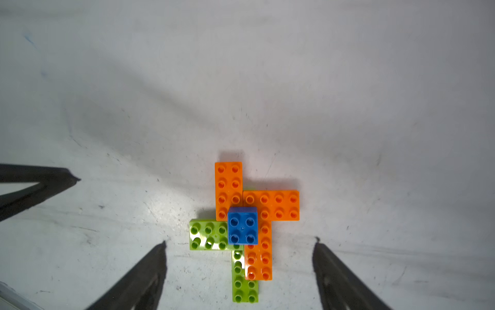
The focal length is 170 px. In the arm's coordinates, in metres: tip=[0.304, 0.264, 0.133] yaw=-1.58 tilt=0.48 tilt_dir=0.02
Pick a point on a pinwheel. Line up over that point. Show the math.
Pinwheel: pixel (250, 231)
Spot straight below the gripper: (245, 208)
Offset right in the image: about 0.005 m
Offset up in the image: about -0.020 m
Image right, in the arm's axes = (cos(yaw), sin(yaw)) = (cos(-1.58), sin(-1.58)) = (-0.009, -1.000)
Image up, in the arm's axes = (-sin(yaw), cos(yaw)) = (1.000, -0.009)
Move = offset right * image right + offset up * image up = 0.005 * (-0.009, -1.000) + (-0.020) * (1.000, -0.009) = (-0.020, -0.005) m
Goal = tip + move = (0.304, 0.264) + (-0.020, -0.005) = (0.284, 0.259) m
Length of the move = sqrt((-0.020)^2 + (-0.005)^2) = 0.021 m
Lined up before moving (within 0.02 m)? 0.021 >= 0.02, so no
